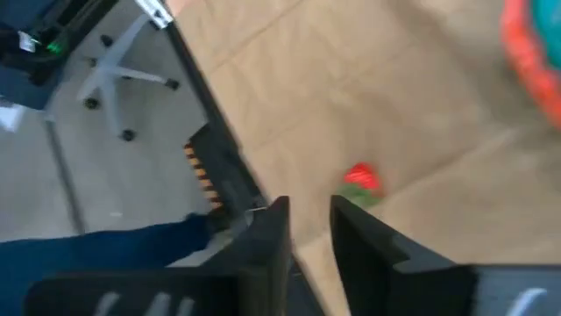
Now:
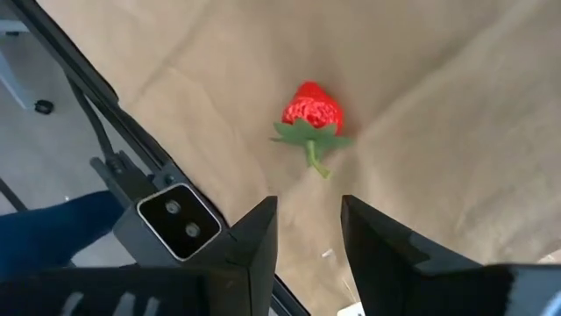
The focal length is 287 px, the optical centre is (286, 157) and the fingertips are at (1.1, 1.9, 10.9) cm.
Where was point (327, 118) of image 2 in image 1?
[370, 184]
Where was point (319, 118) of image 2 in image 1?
[365, 184]
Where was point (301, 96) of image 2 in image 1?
[355, 170]
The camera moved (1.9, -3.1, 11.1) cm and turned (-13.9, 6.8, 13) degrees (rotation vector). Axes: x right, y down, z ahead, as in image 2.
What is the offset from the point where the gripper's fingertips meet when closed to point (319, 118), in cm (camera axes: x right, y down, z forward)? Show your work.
Match in image 1: (365, 184)
Lens distortion: small
With the camera's turn undone = (365, 184) rotated by (13.9, -6.8, -13) degrees = (326, 100)
Disparity in y = 100 - 118 = -18 px
Pixels from centre = 100 - 157 = -57 px
Depth = (focal length * move down - pixels from centre * move ahead) / disparity = (287 * (-3.1) - (-57) * 11.1) / (-18) = (-889.7 - (-632.7)) / (-18) = -257 / (-18) = 14.3 cm
Right of the camera = (x - centre x) * depth / focal length = (319 - 286) * 14.3 / 287 = 1.6 cm
Down from the camera = (y - centre y) * depth / focal length = (118 - 157) * 14.3 / 287 = -1.9 cm
From the fingertips = (right, down, depth) - fingertips = (1.6, -1.9, 14.3) - (1.1, 1.9, 10.9) = (0.5, -3.8, 3.4) cm
Would closing now pinch that exact spot? no
